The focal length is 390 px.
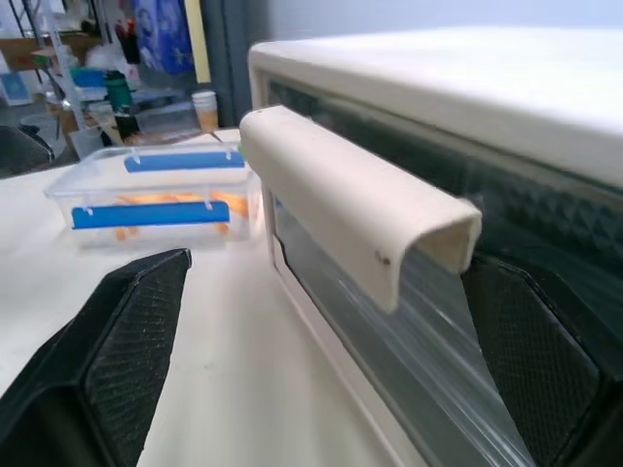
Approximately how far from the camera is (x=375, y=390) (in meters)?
0.200

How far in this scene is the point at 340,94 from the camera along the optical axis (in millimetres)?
157

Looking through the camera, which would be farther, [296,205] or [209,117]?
[209,117]

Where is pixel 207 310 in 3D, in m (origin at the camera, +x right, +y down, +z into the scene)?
(-0.081, 0.064, 0.316)

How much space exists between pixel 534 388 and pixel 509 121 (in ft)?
0.195

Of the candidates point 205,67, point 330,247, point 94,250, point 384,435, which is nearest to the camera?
point 330,247

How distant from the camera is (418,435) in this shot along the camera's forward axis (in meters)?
0.176

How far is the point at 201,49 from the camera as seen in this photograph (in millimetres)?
963

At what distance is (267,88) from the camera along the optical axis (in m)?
0.233

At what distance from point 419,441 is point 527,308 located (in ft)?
0.442

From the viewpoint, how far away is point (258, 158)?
16.4 cm

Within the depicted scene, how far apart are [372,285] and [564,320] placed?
39mm

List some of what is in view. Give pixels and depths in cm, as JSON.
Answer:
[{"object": "white bar handle", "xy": [350, 200], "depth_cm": 9.7}]

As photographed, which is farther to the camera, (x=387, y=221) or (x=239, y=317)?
(x=239, y=317)

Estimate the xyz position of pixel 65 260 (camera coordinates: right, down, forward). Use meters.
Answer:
(-0.242, 0.028, 0.382)

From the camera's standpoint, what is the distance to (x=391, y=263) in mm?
80

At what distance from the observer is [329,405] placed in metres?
0.234

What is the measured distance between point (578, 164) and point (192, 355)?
262 mm
